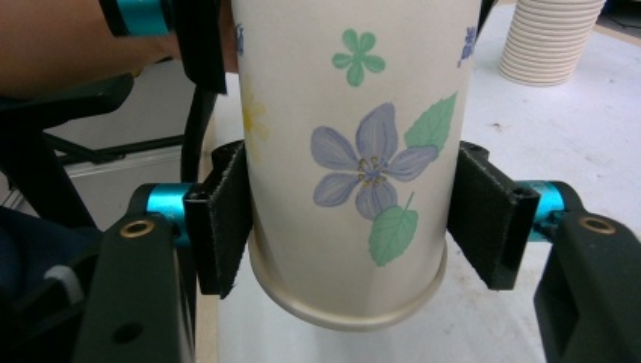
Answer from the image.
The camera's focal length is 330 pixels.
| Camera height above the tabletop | 18.1 cm |
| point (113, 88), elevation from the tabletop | 3.7 cm |
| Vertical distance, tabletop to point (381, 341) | 0.0 cm |
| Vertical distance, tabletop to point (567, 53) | 3.2 cm |
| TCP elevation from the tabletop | 10.0 cm |
